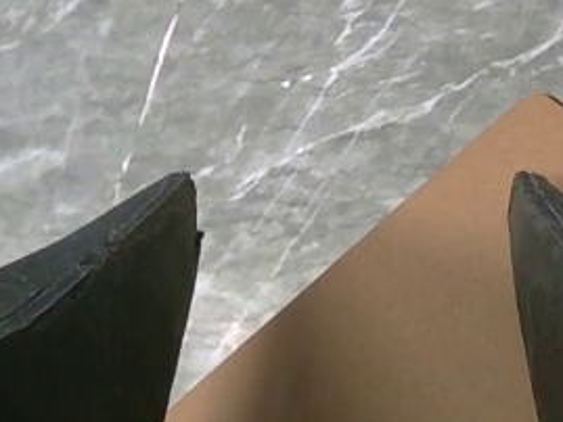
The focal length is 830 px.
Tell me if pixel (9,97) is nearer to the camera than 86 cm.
Yes.

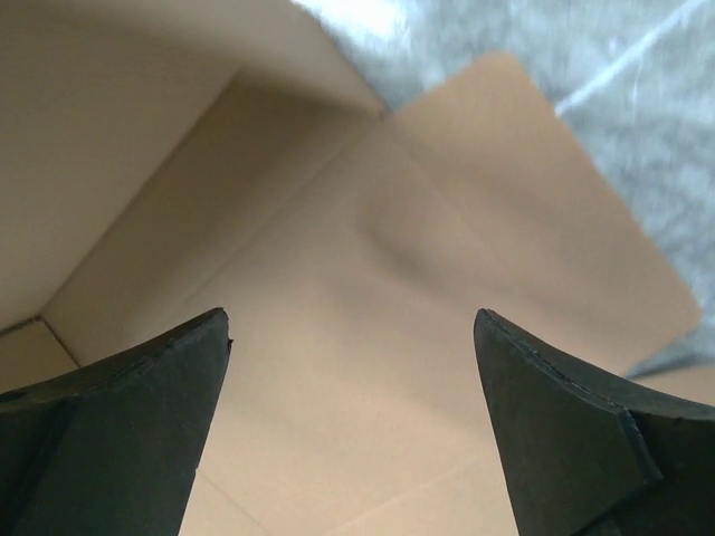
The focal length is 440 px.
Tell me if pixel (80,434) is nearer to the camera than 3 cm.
No.

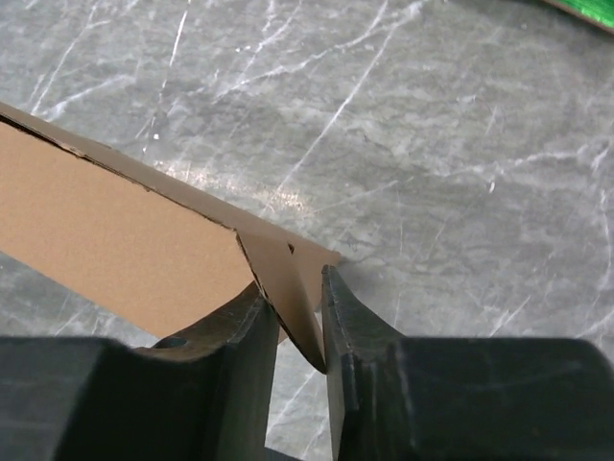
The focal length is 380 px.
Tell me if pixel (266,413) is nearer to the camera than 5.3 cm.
No.

